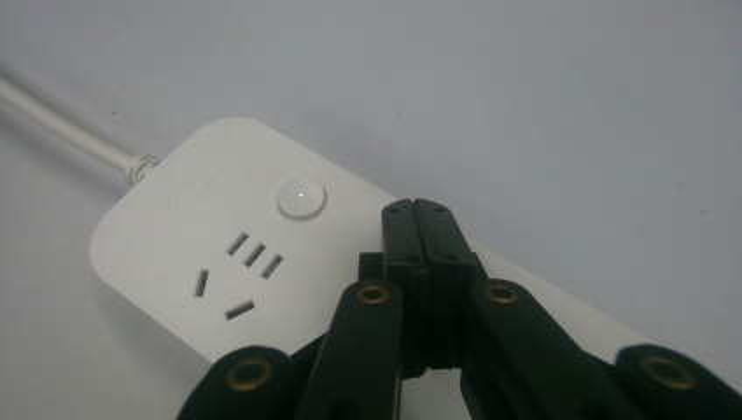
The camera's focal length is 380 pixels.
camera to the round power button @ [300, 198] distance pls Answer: 0.115m or so.
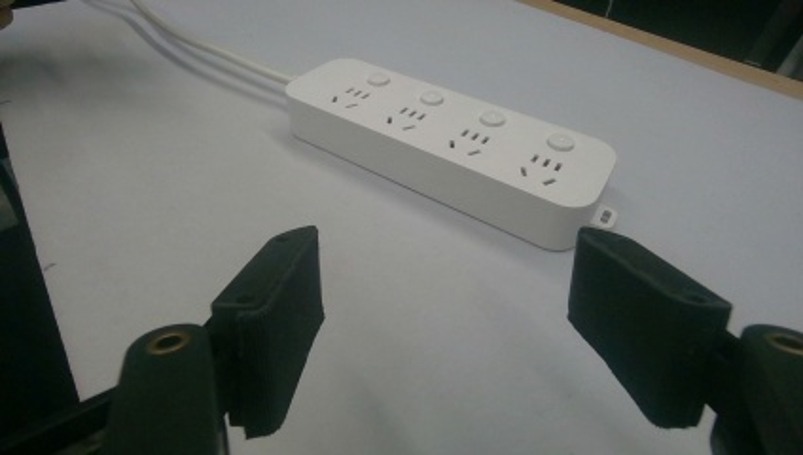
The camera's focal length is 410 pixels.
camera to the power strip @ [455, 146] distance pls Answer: 0.223m or so.
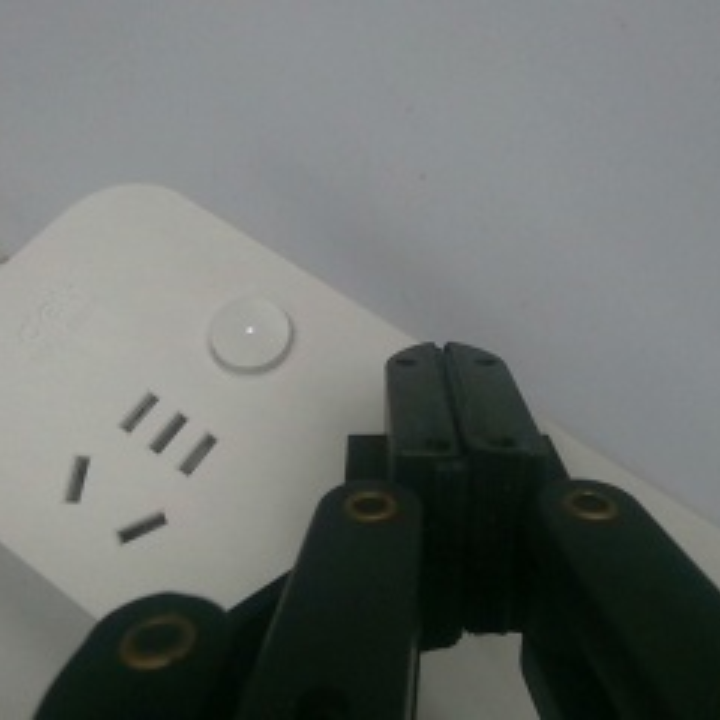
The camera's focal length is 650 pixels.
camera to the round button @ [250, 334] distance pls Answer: 0.114m or so.
